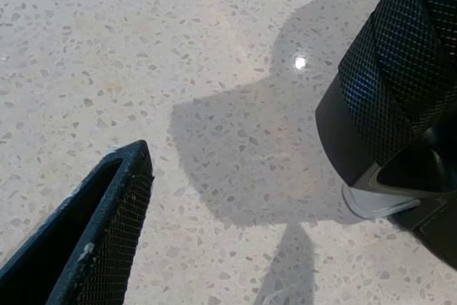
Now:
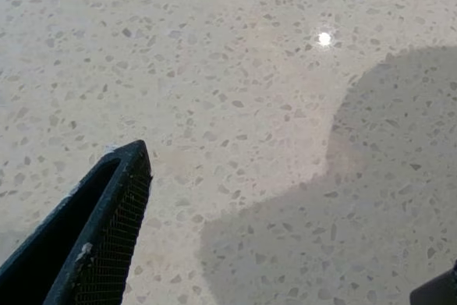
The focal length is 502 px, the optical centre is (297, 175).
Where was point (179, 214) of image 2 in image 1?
[138, 61]
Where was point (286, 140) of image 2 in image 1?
[230, 27]
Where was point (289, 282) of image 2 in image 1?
[216, 120]
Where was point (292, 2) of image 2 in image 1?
out of view
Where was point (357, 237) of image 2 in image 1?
[274, 99]
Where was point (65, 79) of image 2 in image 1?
out of view
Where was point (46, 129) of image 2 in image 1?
out of view
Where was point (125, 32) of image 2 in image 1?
out of view
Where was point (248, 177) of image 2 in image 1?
[196, 46]
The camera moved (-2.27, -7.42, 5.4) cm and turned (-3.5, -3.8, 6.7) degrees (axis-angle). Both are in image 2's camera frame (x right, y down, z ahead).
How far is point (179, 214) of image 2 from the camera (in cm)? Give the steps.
In image 1: (138, 61)
Lens distortion: small
With the camera's turn undone = (138, 61) rotated by (3.5, 3.8, -6.7) degrees = (158, 48)
Parallax in y = 48 - 214 = -166 px
Pixels from centre = 48 - 175 = -127 px
Depth = (focal length * move down - pixels from centre * move ahead) / parallax = (502 * (-7.42) - (-127) * 5.4) / (-166) = (-3724.84 - (-685.8)) / (-166) = -3039.04 / (-166) = 18.3 cm
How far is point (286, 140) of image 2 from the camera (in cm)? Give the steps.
In image 1: (230, 27)
Lens distortion: small
With the camera's turn undone = (230, 27) rotated by (3.5, 3.8, -6.7) degrees = (244, 1)
Parallax in y = 1 - 140 = -139 px
Pixels from centre = 1 - 175 = -174 px
Depth = (focal length * move down - pixels from centre * move ahead) / parallax = (502 * (-7.42) - (-174) * 5.4) / (-139) = (-3724.84 - (-939.6)) / (-139) = -2785.24 / (-139) = 20.0 cm
